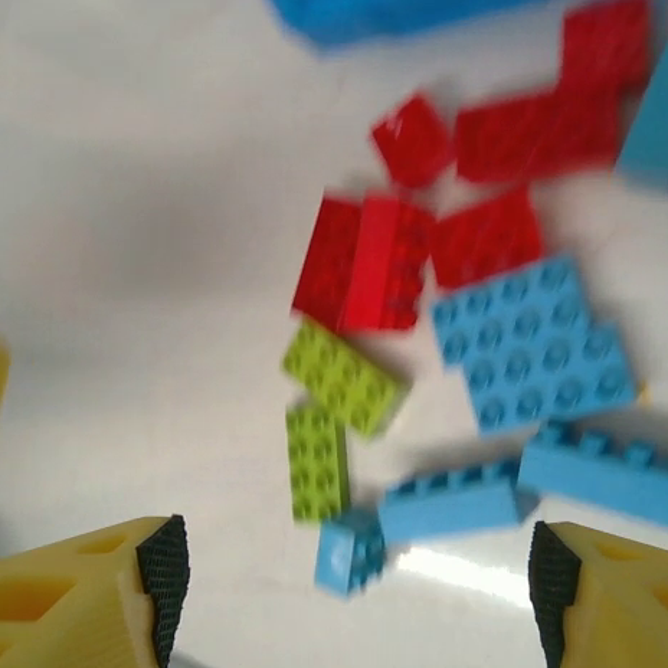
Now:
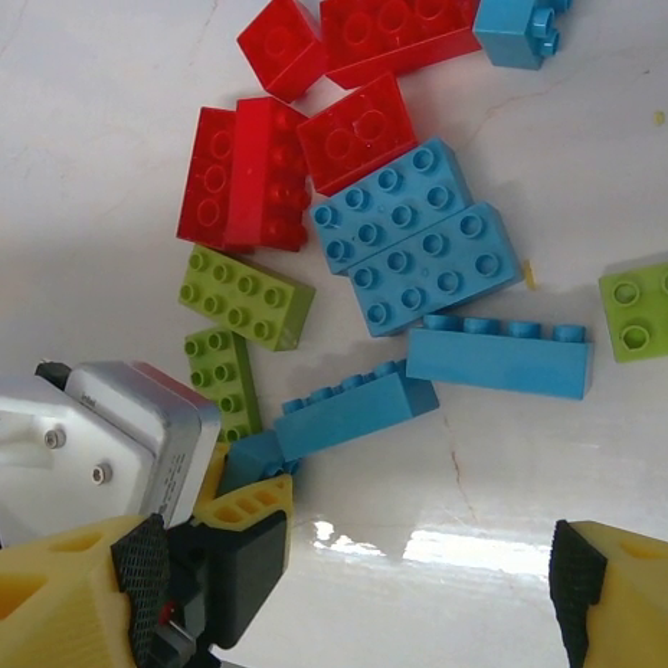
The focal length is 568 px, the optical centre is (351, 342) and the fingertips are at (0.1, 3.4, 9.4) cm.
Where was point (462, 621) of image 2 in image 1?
out of view
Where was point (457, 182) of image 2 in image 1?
[582, 300]
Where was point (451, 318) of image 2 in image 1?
[567, 433]
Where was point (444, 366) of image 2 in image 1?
[558, 481]
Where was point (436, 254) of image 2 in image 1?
[556, 366]
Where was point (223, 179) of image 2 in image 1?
[343, 263]
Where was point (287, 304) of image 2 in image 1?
[385, 392]
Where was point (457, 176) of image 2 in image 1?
[582, 292]
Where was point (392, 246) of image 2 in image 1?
[511, 352]
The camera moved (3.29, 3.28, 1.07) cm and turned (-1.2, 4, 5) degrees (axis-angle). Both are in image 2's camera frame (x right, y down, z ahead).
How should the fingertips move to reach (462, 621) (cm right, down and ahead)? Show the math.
In image 1: out of view, so can't triangulate
Depth by eye ≈ 24.0 cm
Right of the camera ≈ 4.8 cm
Down from the camera ≈ 11.9 cm
Offset = (right, down, depth) - fingertips = (4.8, 11.9, 24.0) - (0.1, 3.4, 9.4) = (4.7, 8.5, 14.6) cm
Between the fingers? no
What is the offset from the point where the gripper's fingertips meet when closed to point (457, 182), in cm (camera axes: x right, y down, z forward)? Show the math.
In image 1: (582, 300)
Lens distortion: small
With the camera's turn undone = (582, 300) rotated by (1.2, -4, -5) degrees = (533, 271)
Disparity in y = 271 - 182 = 89 px
Pixels from centre = 271 - 342 = -71 px
Depth = (focal length · move down - pixels from centre · move ahead) / disparity = (568 · 3.28 - (-71) · 1.07) / 89 = (1863.04 - (-75.97)) / 89 = 1939.01 / 89 = 21.8 cm
Right of the camera = (x - centre x) · depth / focal length = (457 - 351) · 21.8 / 568 = 4.1 cm
Down from the camera = (y - centre y) · depth / focal length = (182 - 342) · 21.8 / 568 = -6.1 cm
Offset = (right, down, depth) - fingertips = (4.1, -6.1, 21.8) - (0.1, 3.4, 9.4) = (4.0, -9.5, 12.4) cm
Between the fingers? no
